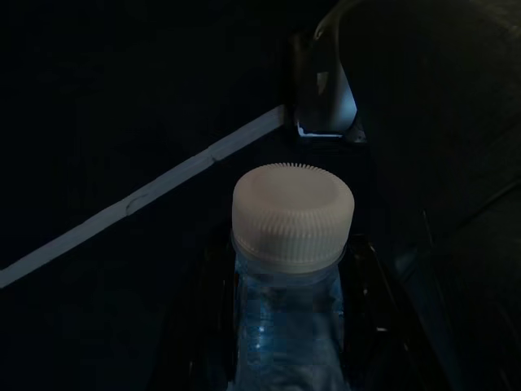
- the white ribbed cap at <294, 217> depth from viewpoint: 7 cm
